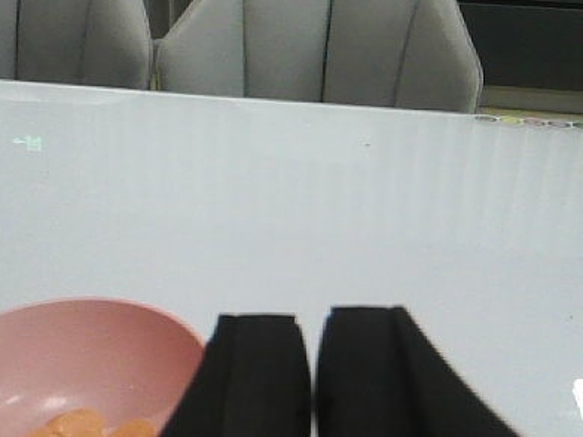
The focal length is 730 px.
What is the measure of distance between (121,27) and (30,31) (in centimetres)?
19.2

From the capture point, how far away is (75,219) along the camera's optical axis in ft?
1.904

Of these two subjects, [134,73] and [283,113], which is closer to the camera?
[283,113]

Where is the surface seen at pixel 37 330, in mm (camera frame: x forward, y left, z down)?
(380, 129, 57)

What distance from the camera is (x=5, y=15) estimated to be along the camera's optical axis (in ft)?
3.800

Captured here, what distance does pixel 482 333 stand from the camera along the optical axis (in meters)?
0.468

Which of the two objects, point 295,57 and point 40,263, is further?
point 295,57

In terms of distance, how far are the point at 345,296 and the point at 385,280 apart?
0.037m

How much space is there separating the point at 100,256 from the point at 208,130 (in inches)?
10.84

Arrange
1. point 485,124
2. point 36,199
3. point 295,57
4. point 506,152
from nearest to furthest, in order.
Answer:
point 36,199 < point 506,152 < point 485,124 < point 295,57

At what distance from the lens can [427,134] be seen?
2.574ft

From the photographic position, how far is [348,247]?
22.04 inches

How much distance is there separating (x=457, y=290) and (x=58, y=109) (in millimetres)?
510

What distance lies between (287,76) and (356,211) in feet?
1.873

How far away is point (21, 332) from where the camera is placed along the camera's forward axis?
37.7 cm

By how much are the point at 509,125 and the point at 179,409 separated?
784mm

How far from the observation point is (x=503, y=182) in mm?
681

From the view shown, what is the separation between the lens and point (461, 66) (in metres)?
0.997

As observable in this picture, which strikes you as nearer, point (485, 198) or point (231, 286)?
point (231, 286)

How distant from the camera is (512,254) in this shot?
1.838ft

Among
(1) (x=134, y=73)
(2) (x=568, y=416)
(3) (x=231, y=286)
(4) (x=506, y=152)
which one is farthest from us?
(1) (x=134, y=73)

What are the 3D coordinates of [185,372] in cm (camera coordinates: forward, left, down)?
(37.0, 5.3, 7.6)

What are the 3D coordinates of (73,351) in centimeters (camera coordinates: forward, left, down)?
(38.7, 11.3, 6.8)
